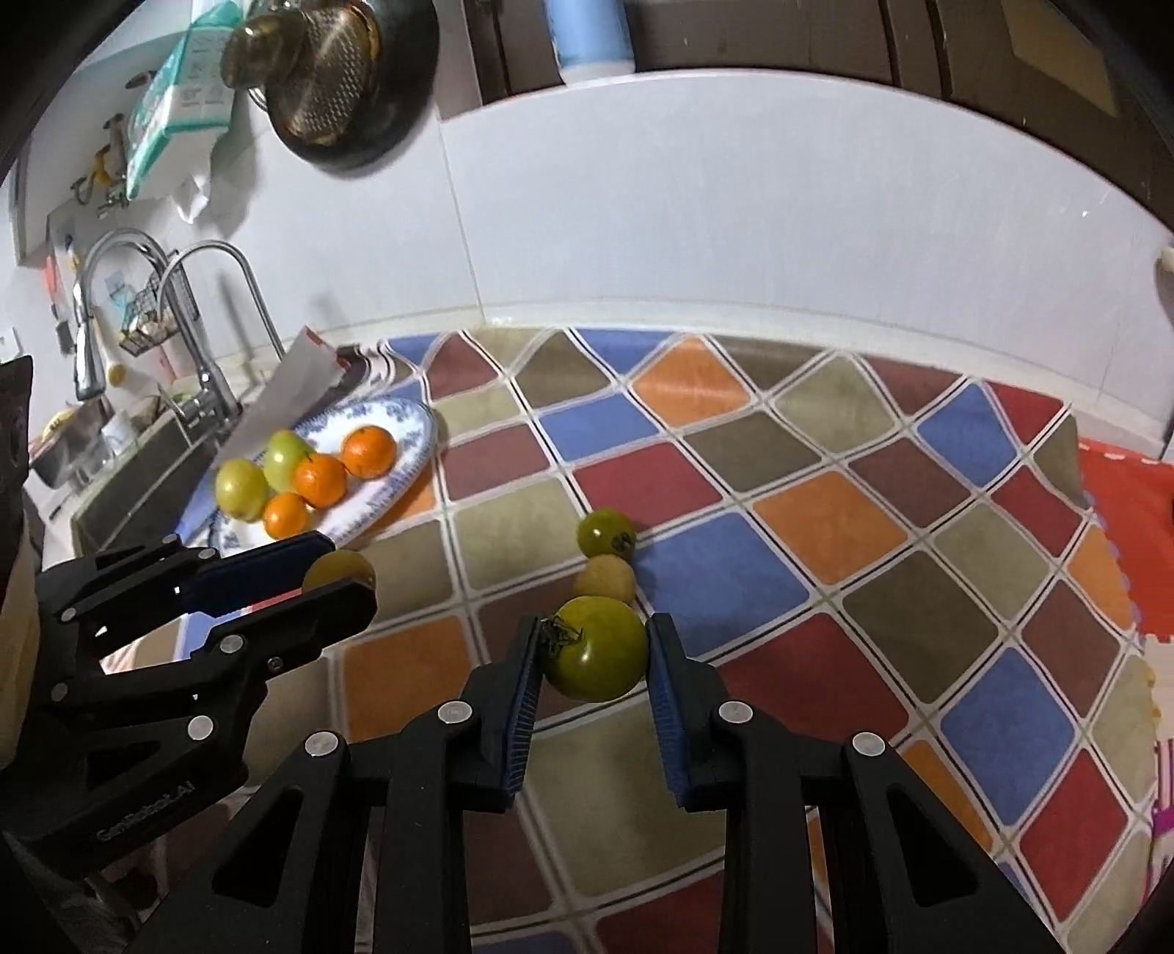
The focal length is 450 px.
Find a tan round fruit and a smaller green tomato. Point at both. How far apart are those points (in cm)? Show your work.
Tan round fruit: at (605, 580), depth ≈ 18.5 cm
Smaller green tomato: at (607, 534), depth ≈ 20.5 cm
Gap in the image plane ≈ 1.8 cm
Depth gap = 20.5 - 18.5 = 2.0 cm
Straight-line distance = √(gap in the image plane² + depth gap²) = √(1.8² + 2.0²) = 2.7 cm
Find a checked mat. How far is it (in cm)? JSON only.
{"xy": [807, 514], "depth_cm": 22.5}
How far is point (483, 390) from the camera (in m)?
0.380
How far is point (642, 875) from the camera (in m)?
0.115
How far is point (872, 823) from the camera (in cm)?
4.5
